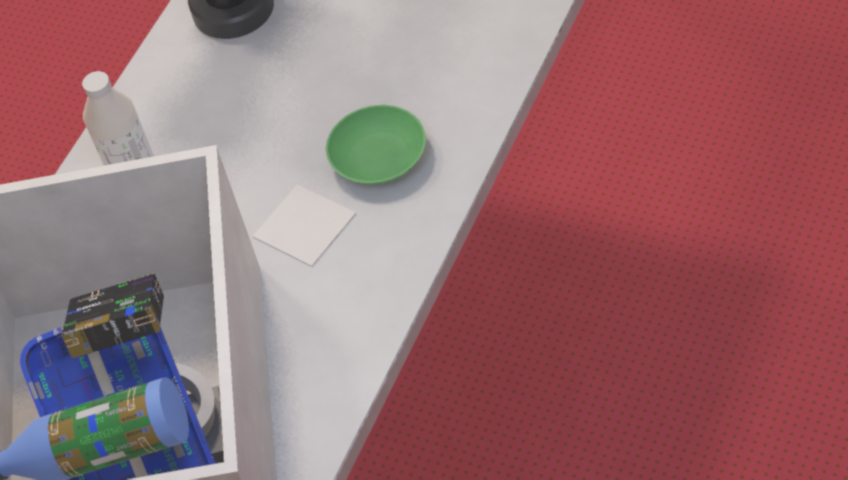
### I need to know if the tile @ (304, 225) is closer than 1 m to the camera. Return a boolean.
false

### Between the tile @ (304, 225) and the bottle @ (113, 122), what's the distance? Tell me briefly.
Straight-line distance, the tile @ (304, 225) to the bottle @ (113, 122): 0.25 m.

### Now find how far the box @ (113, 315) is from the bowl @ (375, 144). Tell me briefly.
The distance from the bowl @ (375, 144) to the box @ (113, 315) is 0.48 m.

